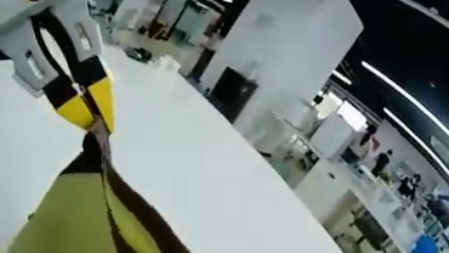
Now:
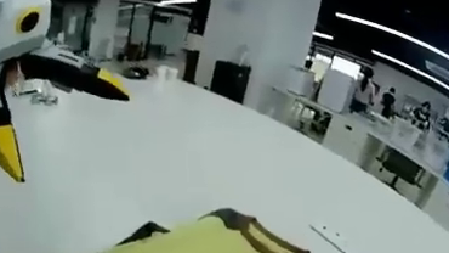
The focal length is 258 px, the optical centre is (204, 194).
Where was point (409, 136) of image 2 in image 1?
[388, 204]
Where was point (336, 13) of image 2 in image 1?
[362, 62]
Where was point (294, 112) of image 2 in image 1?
[285, 141]
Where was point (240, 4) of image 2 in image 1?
[272, 20]
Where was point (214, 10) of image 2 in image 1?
[244, 17]
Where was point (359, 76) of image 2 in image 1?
[363, 128]
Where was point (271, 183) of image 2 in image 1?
[211, 219]
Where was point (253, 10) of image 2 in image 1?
[281, 30]
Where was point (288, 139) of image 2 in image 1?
[257, 173]
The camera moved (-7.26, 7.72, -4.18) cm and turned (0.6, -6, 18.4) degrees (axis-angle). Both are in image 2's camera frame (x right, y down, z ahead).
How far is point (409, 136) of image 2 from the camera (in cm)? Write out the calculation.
Match in image 1: (388, 204)
Lens distortion: too large to triangulate
Depth by eye ≈ 165.5 cm
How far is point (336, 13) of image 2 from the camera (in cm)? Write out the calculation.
Match in image 1: (362, 62)
Lens distortion: too large to triangulate
Depth by eye ≈ 371.0 cm
